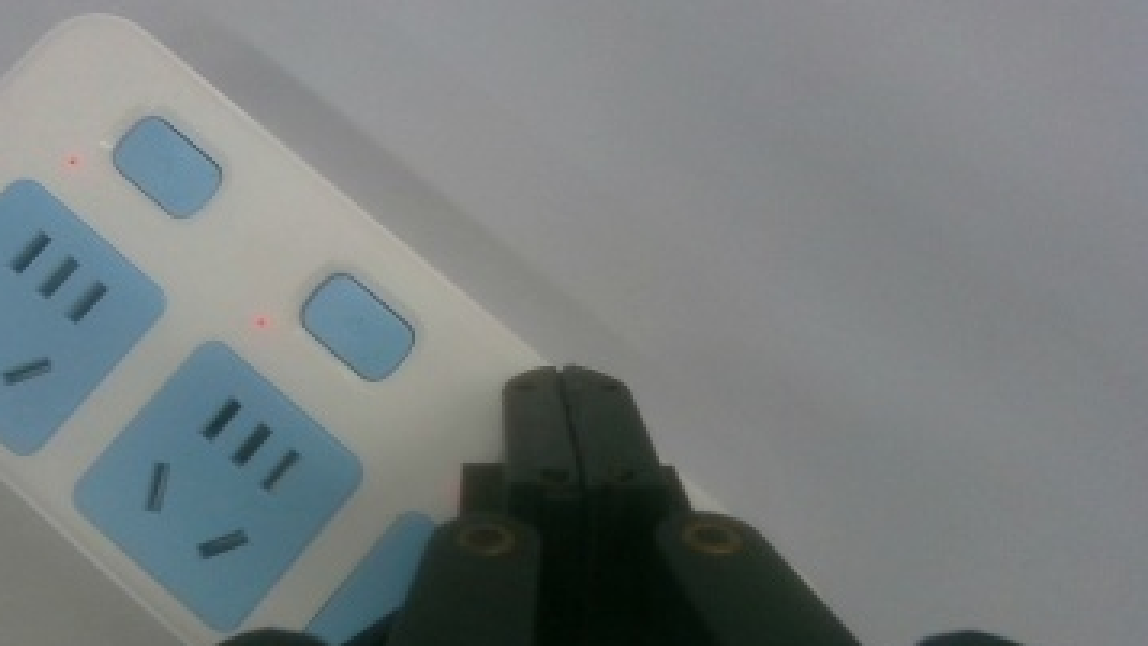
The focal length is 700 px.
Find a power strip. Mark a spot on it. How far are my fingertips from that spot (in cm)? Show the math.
Where the fingertips would meet: at (552, 420), depth ≈ 11.2 cm
Power strip: at (155, 323), depth ≈ 11.2 cm
Ahead = object depth - fingertip depth = 11.2 - 11.2 = 0.0 cm
Right of the fingertips ≈ -6.4 cm
Down from the fingertips ≈ -1.6 cm
Total distance = √(ahead² + right² + down²) = √(0.0² + (-6.4)² + (-1.6)²) = 6.6 cm
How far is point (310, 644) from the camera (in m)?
0.06
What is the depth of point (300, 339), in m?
0.11
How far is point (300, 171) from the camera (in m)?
0.12
